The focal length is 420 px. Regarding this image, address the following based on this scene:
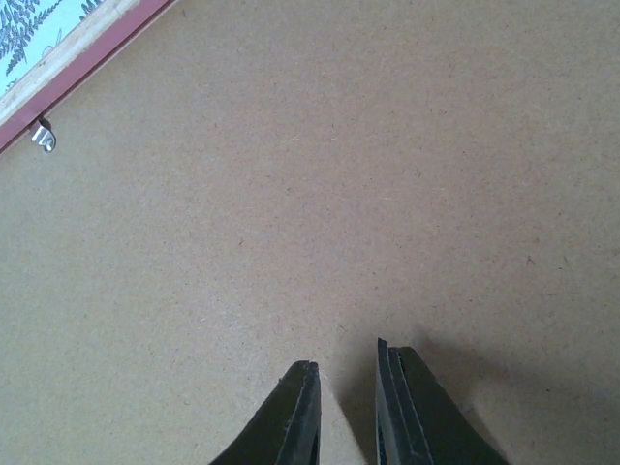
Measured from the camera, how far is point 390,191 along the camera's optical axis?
0.369 feet

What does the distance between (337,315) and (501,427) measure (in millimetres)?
47

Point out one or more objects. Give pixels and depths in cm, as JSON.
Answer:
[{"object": "board", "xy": [412, 174], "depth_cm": 11.1}, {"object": "frame rail", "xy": [36, 98], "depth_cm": 18.8}]

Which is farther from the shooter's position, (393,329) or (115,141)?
(115,141)

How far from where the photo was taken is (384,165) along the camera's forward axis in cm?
11.5

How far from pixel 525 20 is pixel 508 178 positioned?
0.043 m

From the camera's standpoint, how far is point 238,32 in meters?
0.151

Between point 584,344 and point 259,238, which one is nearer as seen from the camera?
point 584,344

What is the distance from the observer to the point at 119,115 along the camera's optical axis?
6.78 inches

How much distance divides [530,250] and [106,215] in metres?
0.147

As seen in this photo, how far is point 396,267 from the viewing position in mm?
107

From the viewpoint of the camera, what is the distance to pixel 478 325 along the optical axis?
9.5cm

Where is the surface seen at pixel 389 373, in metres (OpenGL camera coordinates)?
(0.017, -0.030, -0.086)

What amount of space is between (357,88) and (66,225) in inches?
5.06

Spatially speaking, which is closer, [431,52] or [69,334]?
[431,52]

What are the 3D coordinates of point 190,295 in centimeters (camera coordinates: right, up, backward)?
(-3.8, -2.0, -13.7)

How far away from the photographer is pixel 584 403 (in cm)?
8.2

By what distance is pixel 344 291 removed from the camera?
0.370ft
